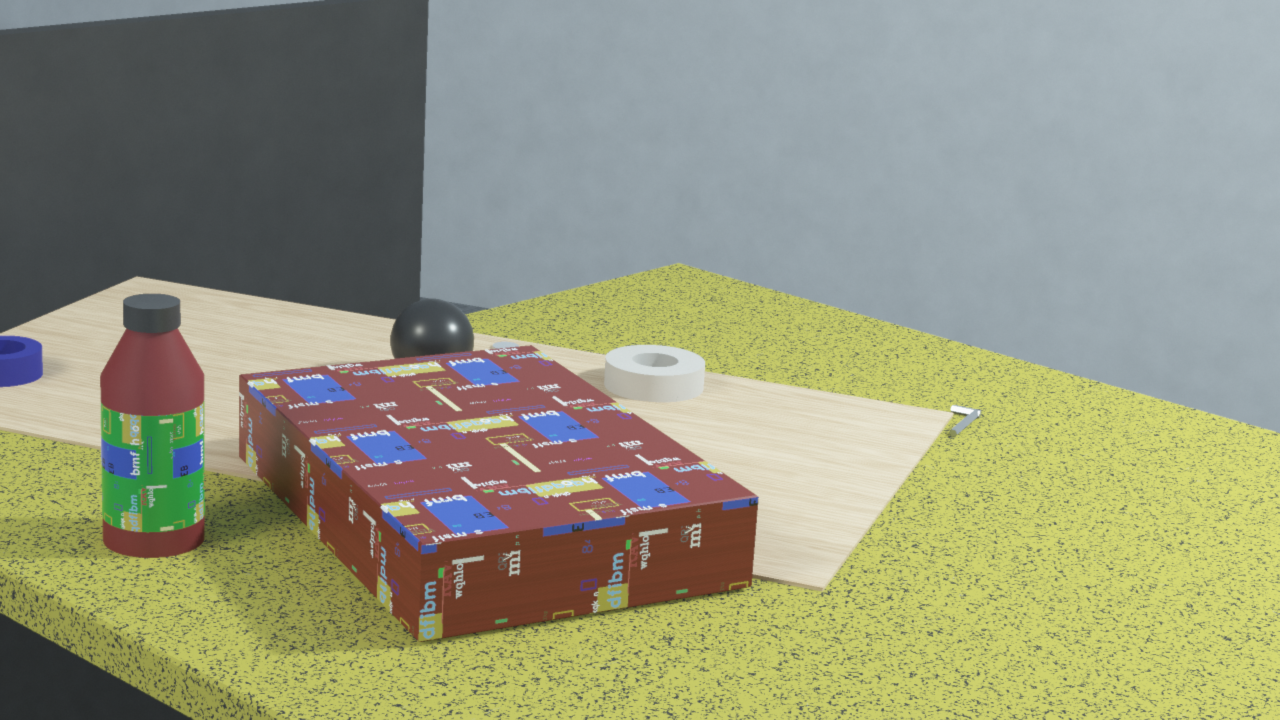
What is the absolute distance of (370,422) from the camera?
1.238 metres

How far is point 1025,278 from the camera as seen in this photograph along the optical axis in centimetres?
366.3

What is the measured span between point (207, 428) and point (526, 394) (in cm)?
21.5

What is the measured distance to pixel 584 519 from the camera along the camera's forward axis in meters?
1.116

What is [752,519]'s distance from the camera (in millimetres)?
1167

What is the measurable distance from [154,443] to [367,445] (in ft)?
0.381

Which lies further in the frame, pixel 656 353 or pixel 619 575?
pixel 656 353

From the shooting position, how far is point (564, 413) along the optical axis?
4.174 ft

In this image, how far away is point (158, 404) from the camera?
1.151 meters

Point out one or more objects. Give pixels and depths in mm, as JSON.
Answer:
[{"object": "bottle", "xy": [152, 435], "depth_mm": 1155}, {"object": "hex key", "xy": [966, 420], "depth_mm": 1461}]

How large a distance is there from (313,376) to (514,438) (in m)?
0.154

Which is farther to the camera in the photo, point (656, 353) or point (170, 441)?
point (656, 353)

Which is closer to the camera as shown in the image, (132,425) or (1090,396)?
(132,425)

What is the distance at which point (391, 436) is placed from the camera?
121.8cm

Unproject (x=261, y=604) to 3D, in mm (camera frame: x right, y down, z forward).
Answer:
(-195, 126, 1128)

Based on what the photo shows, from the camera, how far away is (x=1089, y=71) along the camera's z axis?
11.594 feet

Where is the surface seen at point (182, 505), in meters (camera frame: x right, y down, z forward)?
(-0.246, 0.078, 1.175)

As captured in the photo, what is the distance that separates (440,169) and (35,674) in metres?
2.263
